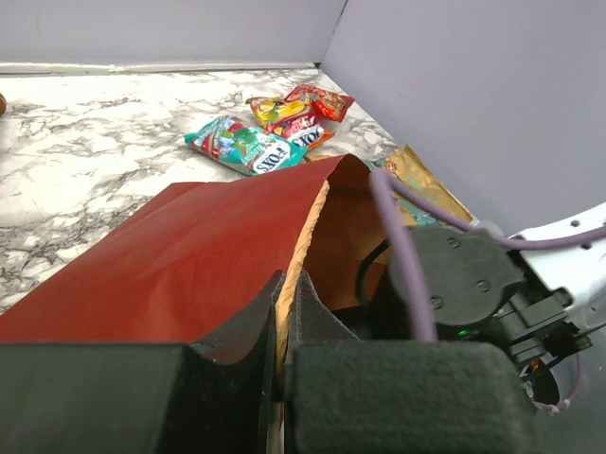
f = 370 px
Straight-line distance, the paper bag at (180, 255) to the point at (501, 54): 78.4 cm.
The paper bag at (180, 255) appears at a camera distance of 18.6 cm.
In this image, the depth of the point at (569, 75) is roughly 65.6 cm.
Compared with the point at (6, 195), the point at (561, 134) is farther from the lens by 26.3 cm.
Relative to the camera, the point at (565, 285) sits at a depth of 23.1 cm.
